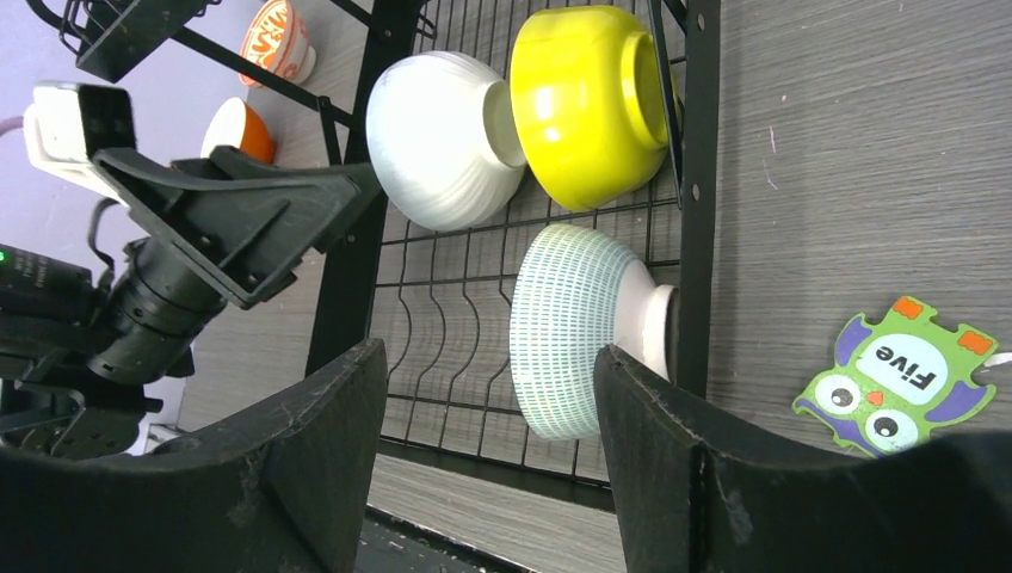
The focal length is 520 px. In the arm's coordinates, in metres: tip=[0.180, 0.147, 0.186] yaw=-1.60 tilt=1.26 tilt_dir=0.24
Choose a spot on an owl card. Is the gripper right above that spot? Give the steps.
Owl card: at (898, 390)
Where the gripper would land: (698, 397)
Offset right in the image ~ 0.090 m
Offset up in the image ~ -0.003 m
Image right, in the arm's axes = (cos(yaw), sin(yaw)) = (cos(-1.60), sin(-1.60)) = (-0.029, -1.000)
Image up, in the arm's axes = (-sin(yaw), cos(yaw)) = (1.000, -0.029)
Move = offset right * image right + offset up * image up = 0.090 * (-0.029, -1.000) + (-0.003) * (1.000, -0.029) = (-0.006, -0.090) m
Goal = tip + move = (0.180, 0.147) + (-0.006, -0.090) = (0.174, 0.057) m
Length of the move = sqrt((-0.006)**2 + (-0.090)**2) = 0.090 m
Lined up (within 0.02 m)? 0.090 >= 0.02, so no
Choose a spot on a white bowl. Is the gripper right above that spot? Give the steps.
White bowl: at (440, 128)
Where the gripper would land: (698, 397)
Offset right in the image ~ -0.096 m
Offset up in the image ~ 0.154 m
Image right, in the arm's axes = (cos(yaw), sin(yaw)) = (cos(-1.60), sin(-1.60)) = (-0.029, -1.000)
Image up, in the arm's axes = (-sin(yaw), cos(yaw)) = (1.000, -0.029)
Move = offset right * image right + offset up * image up = -0.096 * (-0.029, -1.000) + 0.154 * (1.000, -0.029) = (0.157, 0.092) m
Goal = tip + move = (0.180, 0.147) + (0.157, 0.092) = (0.337, 0.239) m
Length of the move = sqrt(0.157**2 + 0.092**2) = 0.182 m
Lined up (within 0.02 m)? 0.182 >= 0.02, so no
